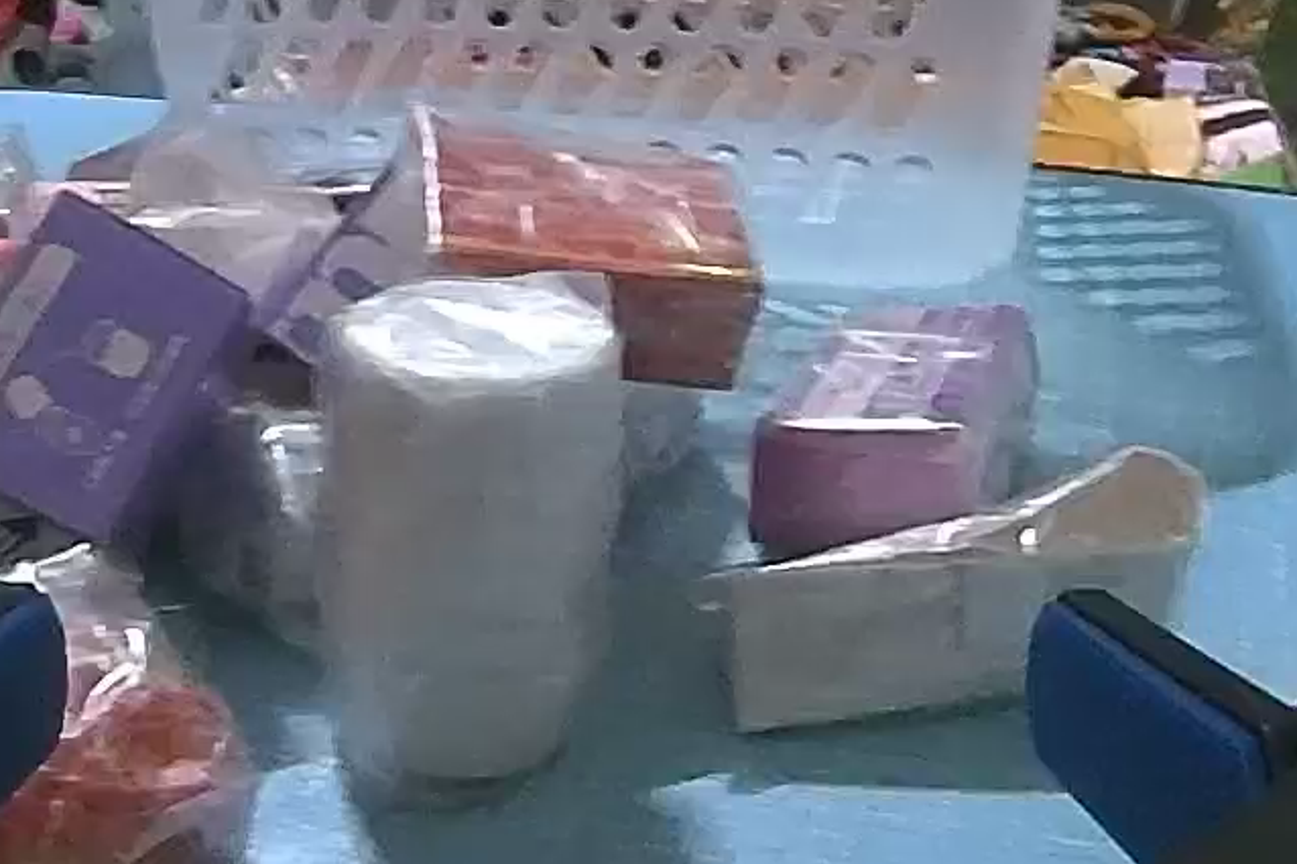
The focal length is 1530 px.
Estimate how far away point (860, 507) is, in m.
0.26
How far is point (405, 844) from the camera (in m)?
0.21
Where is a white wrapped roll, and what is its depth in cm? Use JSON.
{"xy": [470, 531], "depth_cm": 20.4}
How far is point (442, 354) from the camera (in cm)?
20.3
